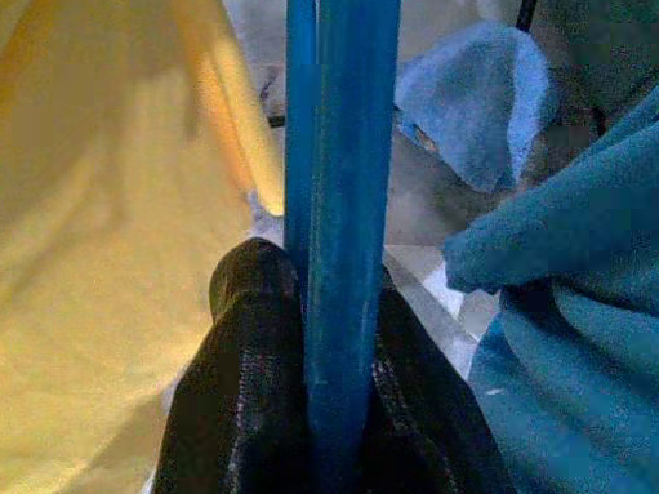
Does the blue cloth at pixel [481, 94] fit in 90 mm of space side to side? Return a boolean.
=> False
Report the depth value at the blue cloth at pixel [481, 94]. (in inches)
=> 28.1
